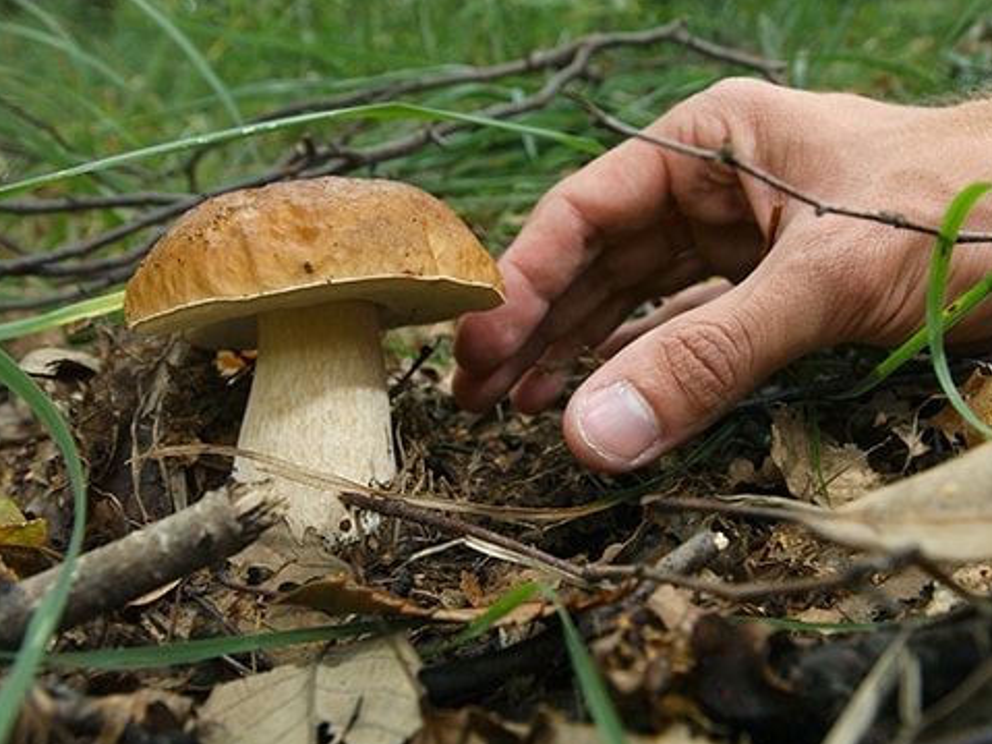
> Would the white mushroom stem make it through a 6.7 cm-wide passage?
Yes
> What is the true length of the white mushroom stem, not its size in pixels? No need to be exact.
7 cm
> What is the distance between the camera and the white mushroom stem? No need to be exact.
33 cm
